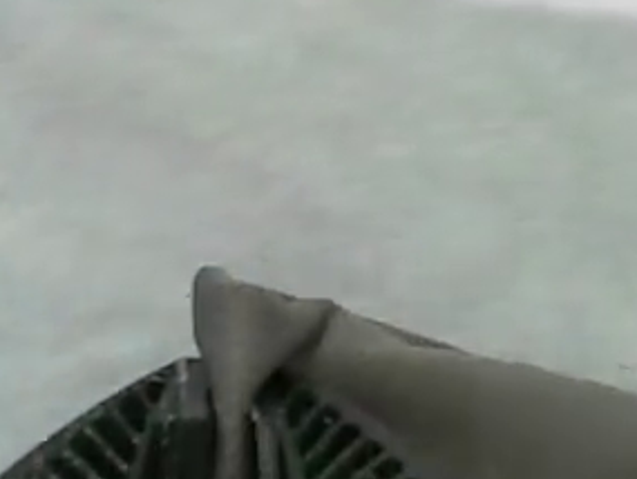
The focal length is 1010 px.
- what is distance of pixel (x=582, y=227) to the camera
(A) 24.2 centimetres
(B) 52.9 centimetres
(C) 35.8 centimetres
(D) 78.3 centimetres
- C
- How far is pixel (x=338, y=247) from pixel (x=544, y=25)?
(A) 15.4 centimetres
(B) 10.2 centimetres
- A
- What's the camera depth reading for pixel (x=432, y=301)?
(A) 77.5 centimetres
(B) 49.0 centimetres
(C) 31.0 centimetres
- C
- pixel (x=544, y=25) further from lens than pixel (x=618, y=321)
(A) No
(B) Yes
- B
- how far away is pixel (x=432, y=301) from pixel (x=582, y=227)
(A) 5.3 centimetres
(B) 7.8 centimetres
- B
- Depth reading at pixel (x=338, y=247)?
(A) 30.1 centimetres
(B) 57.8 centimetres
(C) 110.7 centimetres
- A
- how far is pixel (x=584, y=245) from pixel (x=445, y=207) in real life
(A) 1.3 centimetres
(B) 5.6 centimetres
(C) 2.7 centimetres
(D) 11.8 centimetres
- B
